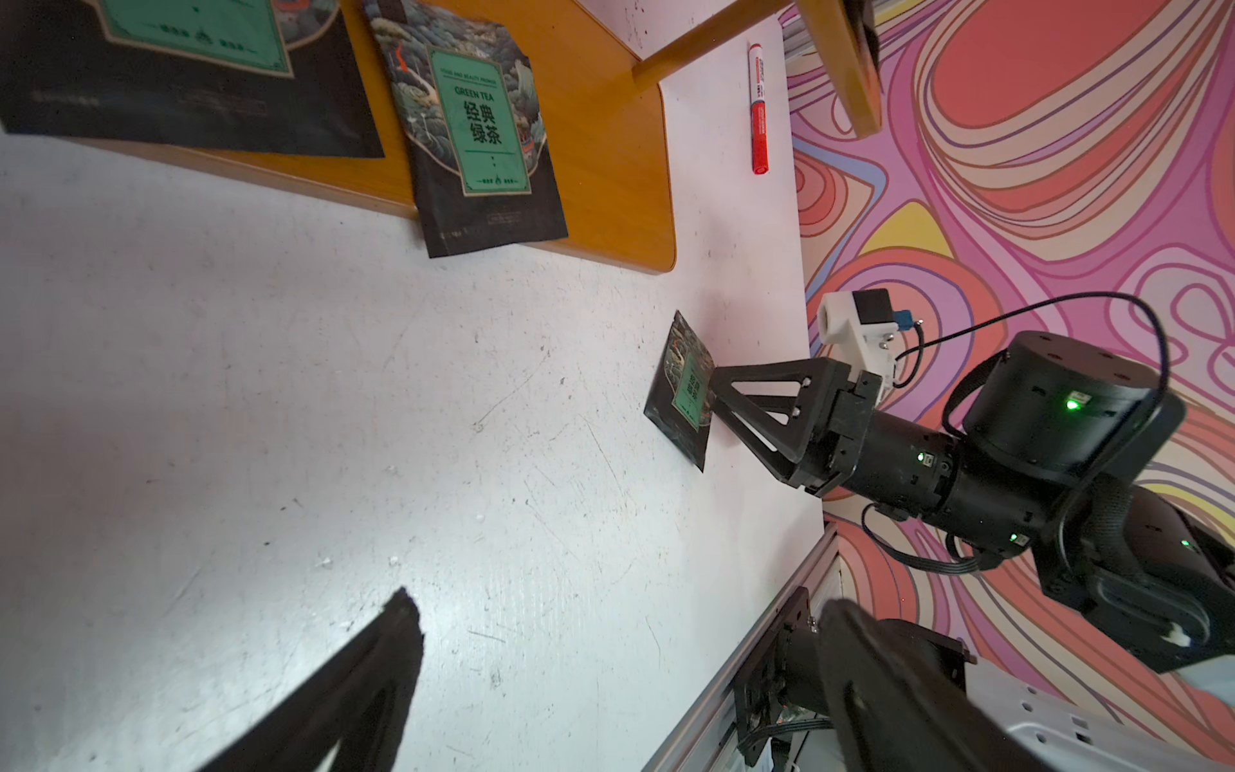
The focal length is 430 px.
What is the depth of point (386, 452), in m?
0.155
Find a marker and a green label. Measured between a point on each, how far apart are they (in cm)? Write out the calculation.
Marker: at (756, 49), depth ≈ 50.8 cm
Green label: at (478, 110), depth ≈ 17.7 cm
Gap across the image ≈ 34.1 cm
Depth gap = 50.8 - 17.7 = 33.1 cm
Total distance = sqrt(gap across the image^2 + depth gap^2) = sqrt(34.1^2 + 33.1^2) = 47.5 cm
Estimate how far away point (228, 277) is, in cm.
12.4
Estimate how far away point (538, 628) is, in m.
0.203
